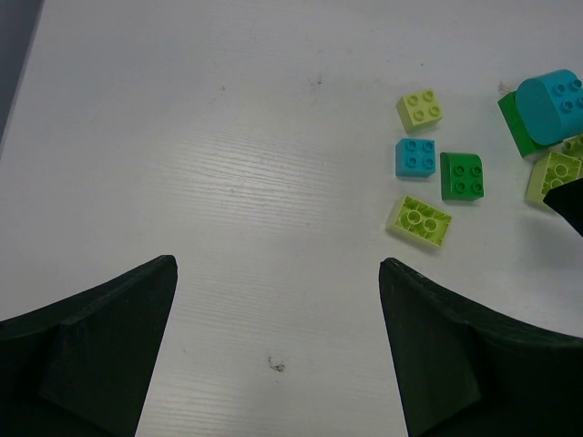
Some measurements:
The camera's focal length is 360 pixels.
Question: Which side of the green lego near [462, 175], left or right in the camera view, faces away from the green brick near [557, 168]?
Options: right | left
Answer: left

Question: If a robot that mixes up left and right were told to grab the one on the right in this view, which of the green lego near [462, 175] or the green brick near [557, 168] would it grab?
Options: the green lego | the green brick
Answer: the green lego

